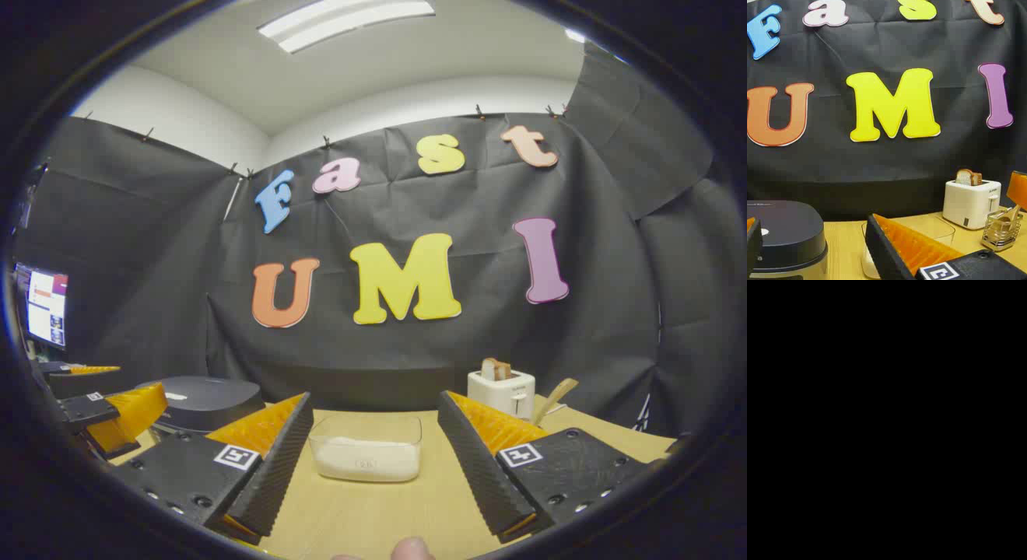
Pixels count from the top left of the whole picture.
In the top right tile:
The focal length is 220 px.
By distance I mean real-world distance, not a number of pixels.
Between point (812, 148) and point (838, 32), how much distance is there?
1.819 feet

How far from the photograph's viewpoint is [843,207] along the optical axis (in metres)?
0.75

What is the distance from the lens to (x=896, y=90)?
2.511ft

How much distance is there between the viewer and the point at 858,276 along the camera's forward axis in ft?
1.18

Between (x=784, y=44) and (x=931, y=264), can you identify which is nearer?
(x=931, y=264)

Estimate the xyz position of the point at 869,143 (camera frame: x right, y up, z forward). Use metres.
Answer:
(-0.062, -0.014, 0.758)

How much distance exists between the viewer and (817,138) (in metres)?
0.74

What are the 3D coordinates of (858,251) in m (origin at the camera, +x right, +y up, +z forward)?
(-0.050, -0.325, 0.486)

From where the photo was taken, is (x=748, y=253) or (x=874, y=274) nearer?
(x=748, y=253)

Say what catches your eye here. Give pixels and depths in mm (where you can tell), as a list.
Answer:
- clear container (868,267)
- wire chopstick holder (1001,228)
- rice cooker (775,264): 172 mm
- white toaster (970,201): 610 mm

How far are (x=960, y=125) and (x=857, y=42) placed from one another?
0.54 metres

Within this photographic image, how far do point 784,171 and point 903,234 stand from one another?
695 mm

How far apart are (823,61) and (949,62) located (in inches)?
19.86

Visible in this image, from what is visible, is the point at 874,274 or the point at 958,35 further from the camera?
the point at 958,35

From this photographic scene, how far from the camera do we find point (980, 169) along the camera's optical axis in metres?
0.77

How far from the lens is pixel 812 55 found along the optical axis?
0.79m

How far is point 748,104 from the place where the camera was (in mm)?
745

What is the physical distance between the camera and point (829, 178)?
728 mm
